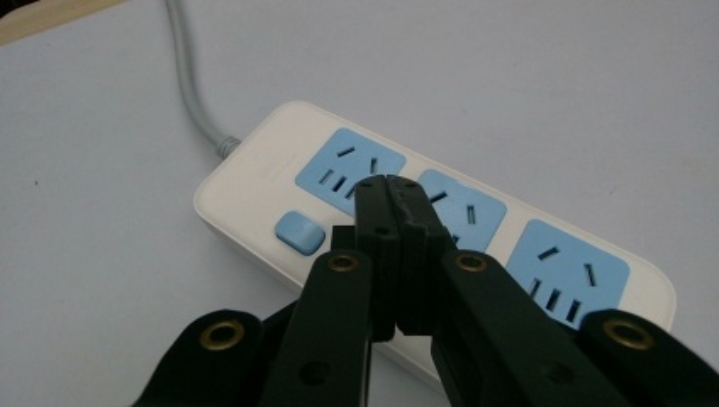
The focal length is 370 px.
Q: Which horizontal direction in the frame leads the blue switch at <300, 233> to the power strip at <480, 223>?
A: right
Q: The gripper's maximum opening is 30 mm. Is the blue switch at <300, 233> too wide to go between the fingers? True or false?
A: False
